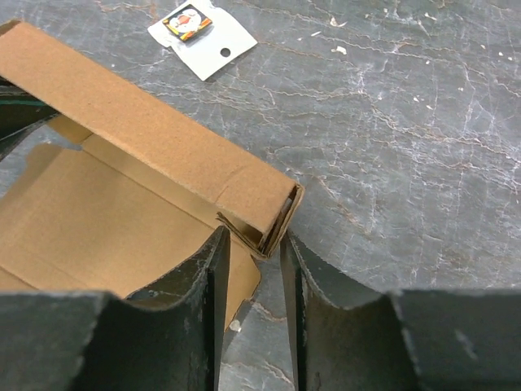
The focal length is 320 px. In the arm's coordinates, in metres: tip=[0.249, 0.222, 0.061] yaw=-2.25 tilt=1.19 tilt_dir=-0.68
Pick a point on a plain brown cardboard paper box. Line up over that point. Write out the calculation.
Plain brown cardboard paper box: at (106, 216)
Where the gripper would land: (254, 234)
Error right in the picture ≈ -0.092 m
Error up in the picture ≈ 0.021 m
Picture right, in the arm's axes = (cos(yaw), sin(yaw)) = (cos(-2.25), sin(-2.25)) = (-0.628, -0.778)
Picture up, in the arm's axes = (-sin(yaw), cos(yaw)) = (0.778, -0.628)
Move = error right * picture right + error up * picture up = -0.092 * (-0.628, -0.778) + 0.021 * (0.778, -0.628) = (0.074, 0.058) m
New position = tip + move = (0.249, 0.222) + (0.074, 0.058) = (0.323, 0.280) m
Distance to move = sqrt(0.074^2 + 0.058^2) = 0.094 m
Lined up already (within 0.02 m)? 0.094 >= 0.02, so no
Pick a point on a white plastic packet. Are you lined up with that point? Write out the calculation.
White plastic packet: at (205, 36)
Where the gripper would land: (254, 234)
Error right in the picture ≈ -0.034 m
Error up in the picture ≈ 0.149 m
Picture right, in the arm's axes = (cos(yaw), sin(yaw)) = (cos(-2.25), sin(-2.25)) = (-0.628, -0.778)
Picture up, in the arm's axes = (-sin(yaw), cos(yaw)) = (0.778, -0.628)
Move = error right * picture right + error up * picture up = -0.034 * (-0.628, -0.778) + 0.149 * (0.778, -0.628) = (0.137, -0.067) m
New position = tip + move = (0.249, 0.222) + (0.137, -0.067) = (0.386, 0.155) m
Distance to move = sqrt(0.137^2 + (-0.067)^2) = 0.153 m
Lined up (within 0.02 m)? 0.153 >= 0.02, so no
